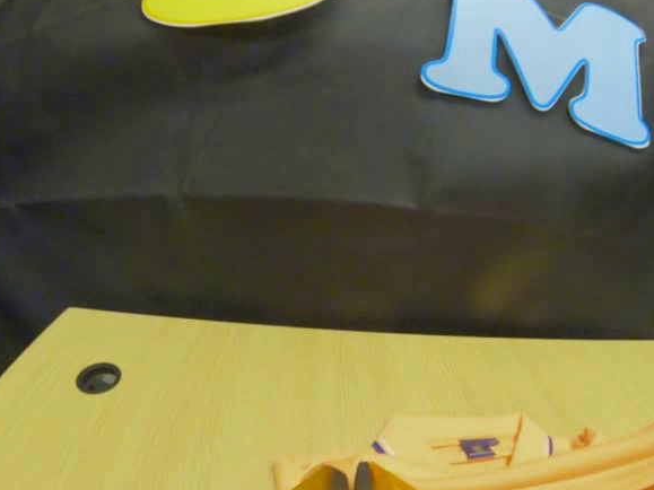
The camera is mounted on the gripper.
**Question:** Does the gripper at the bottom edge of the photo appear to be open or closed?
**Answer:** The gripper appears to be nearly closed, with only a narrow gap between its tips.

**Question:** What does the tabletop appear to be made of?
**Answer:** The tabletop appears to be made of wood or a wood-effect laminate.

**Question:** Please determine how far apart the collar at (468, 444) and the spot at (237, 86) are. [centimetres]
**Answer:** 52.4

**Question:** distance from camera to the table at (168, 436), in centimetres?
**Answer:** 27.6

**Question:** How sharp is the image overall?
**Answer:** The image is somewhat soft, with limited fine detail, although the main shapes remain clearly recognisable.

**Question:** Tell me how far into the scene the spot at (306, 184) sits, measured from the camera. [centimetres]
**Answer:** 44.3

